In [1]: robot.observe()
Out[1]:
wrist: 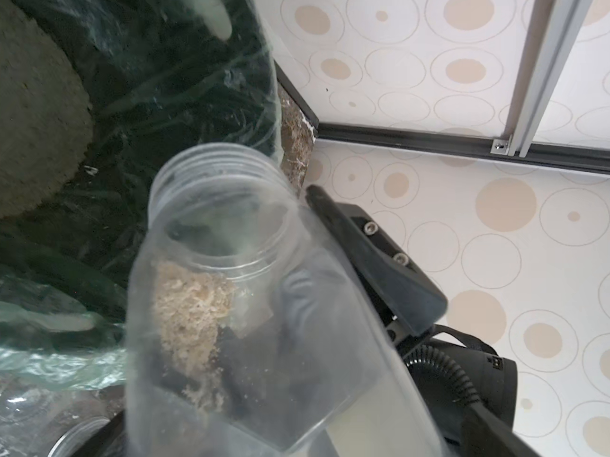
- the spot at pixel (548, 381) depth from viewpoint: 0.573 m
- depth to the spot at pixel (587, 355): 0.559 m
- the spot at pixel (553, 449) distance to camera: 0.550 m
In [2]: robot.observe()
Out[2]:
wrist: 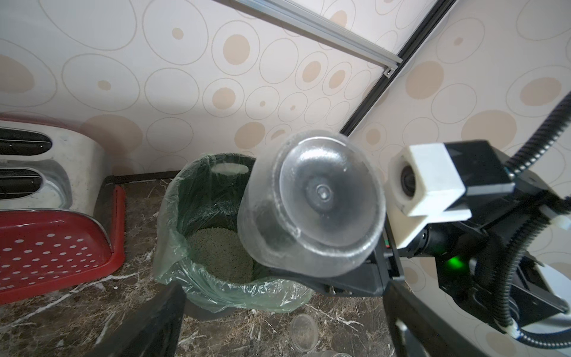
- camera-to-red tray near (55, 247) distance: 0.253 m
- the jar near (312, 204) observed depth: 0.095 m
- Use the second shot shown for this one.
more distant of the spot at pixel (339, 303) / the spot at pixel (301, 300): the spot at pixel (339, 303)
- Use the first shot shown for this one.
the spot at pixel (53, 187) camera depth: 0.306 m
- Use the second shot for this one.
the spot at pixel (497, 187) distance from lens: 0.099 m
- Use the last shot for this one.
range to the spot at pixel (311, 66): 0.547 m
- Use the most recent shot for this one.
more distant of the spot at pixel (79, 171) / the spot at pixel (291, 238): the spot at pixel (79, 171)
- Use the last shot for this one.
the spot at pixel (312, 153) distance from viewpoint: 0.098 m
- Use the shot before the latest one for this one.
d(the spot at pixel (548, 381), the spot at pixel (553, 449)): 0.108 m
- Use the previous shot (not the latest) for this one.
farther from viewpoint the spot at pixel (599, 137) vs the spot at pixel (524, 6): the spot at pixel (599, 137)
